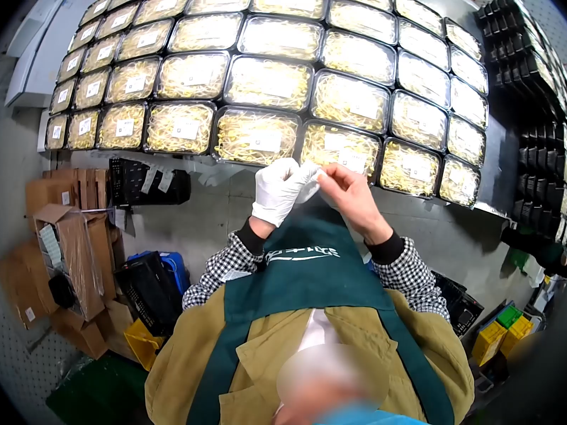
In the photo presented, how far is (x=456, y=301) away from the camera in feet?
2.42

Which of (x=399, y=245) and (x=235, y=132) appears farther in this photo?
(x=235, y=132)

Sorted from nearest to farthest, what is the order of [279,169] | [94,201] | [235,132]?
[279,169], [235,132], [94,201]

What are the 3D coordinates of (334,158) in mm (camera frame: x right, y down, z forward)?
(107, -114, 442)

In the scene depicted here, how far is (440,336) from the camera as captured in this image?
0.596ft

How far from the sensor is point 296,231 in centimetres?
53.2

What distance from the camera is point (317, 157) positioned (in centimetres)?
44.2

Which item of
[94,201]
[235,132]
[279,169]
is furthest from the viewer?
[94,201]

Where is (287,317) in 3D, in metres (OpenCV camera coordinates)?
(0.004, 0.120, 0.231)

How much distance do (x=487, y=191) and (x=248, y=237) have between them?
889 mm

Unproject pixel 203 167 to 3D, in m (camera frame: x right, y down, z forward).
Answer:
(-0.491, -0.274, 1.265)

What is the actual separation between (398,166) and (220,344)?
0.48 metres

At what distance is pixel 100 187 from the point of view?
1.20 meters

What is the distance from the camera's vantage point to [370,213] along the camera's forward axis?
30.5cm

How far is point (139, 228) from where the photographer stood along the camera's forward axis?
1.44 m

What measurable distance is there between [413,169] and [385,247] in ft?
0.79

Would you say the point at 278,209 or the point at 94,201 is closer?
the point at 278,209

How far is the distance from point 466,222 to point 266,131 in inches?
78.01

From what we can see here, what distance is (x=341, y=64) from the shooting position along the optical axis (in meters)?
0.39

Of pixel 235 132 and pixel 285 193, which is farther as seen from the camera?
pixel 235 132

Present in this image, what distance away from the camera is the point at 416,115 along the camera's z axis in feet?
1.36

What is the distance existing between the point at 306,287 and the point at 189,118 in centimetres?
41.7

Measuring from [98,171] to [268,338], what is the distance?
1823 mm
